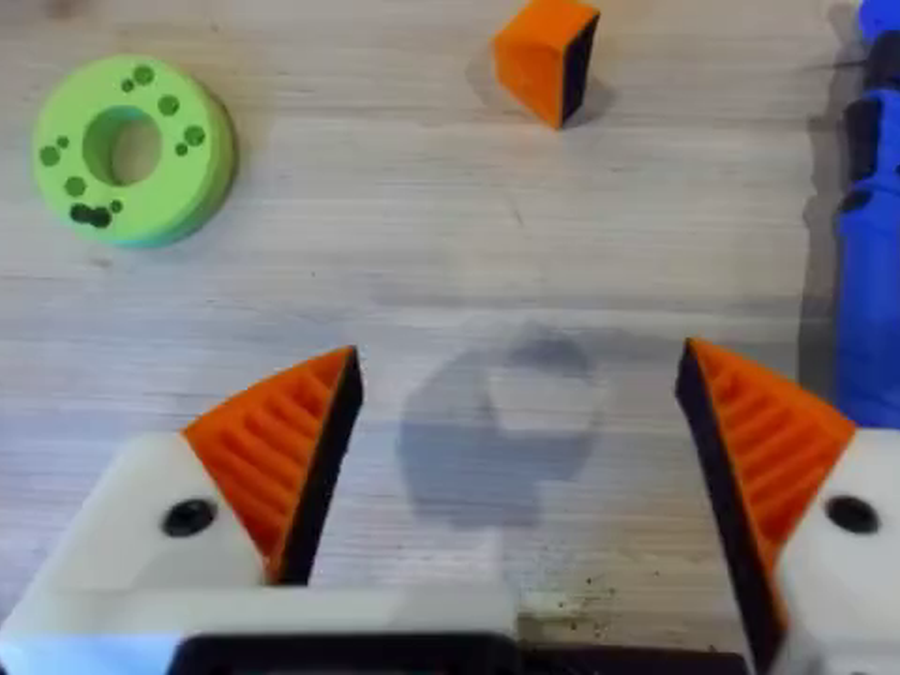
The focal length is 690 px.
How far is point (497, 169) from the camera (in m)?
0.330
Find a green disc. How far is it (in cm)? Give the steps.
Position in the image: (124, 90)
Opposite edges: (38, 120), (227, 182)
Size in the image = sqrt((227 - 38)^2 + (182 - 120)^2) = 199 px
Physical size ≈ 9.1 cm
Distance from the camera = focal length * physical size / size in the image = 690 * 9.1 / 199 = 31.6 cm
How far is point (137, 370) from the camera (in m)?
0.333
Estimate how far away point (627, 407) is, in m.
0.324
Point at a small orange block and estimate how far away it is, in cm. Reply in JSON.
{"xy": [546, 38], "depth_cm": 25.0}
